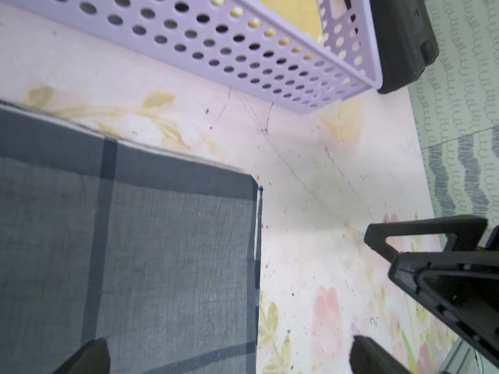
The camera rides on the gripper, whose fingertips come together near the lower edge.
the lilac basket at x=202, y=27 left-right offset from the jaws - left 1.8 centimetres
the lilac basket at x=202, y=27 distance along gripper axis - 13.2 centimetres
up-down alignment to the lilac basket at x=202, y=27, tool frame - up 11.0 centimetres
